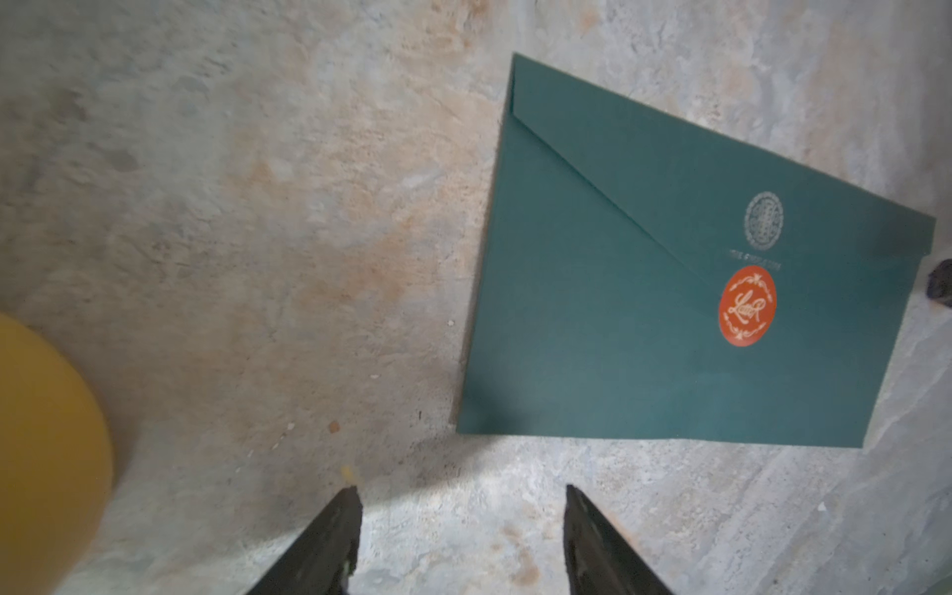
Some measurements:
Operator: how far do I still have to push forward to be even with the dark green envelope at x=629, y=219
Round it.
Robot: 2 inches.
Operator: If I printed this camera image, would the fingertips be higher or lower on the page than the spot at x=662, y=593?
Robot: Higher.
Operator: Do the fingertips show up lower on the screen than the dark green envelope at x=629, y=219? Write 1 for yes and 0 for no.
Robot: 1.
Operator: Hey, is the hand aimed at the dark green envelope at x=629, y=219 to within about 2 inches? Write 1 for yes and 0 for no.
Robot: 0
